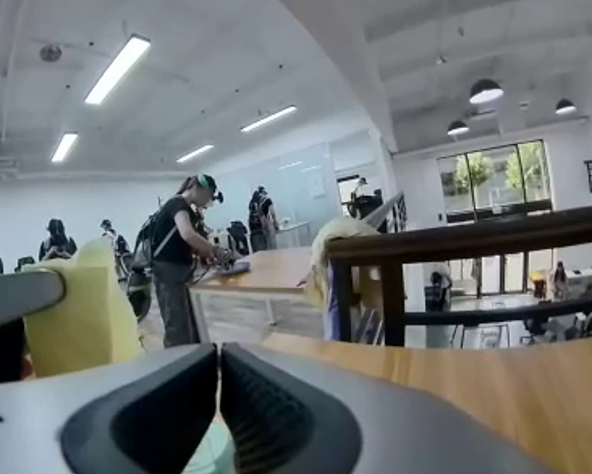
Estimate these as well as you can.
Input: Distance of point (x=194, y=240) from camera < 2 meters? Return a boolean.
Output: true
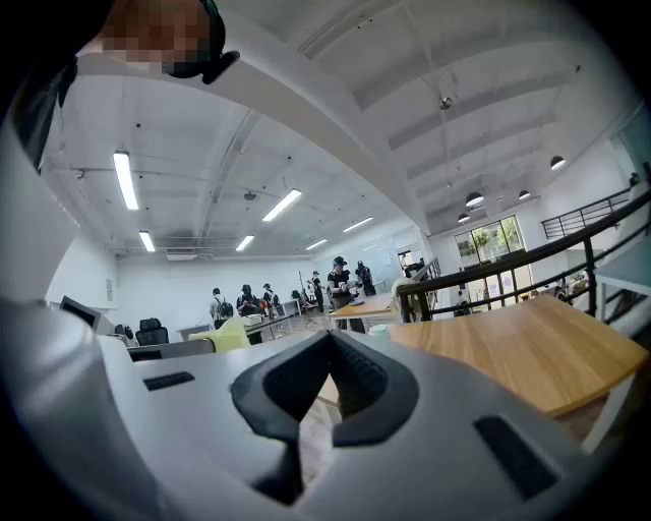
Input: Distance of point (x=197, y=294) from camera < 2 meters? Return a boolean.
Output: false
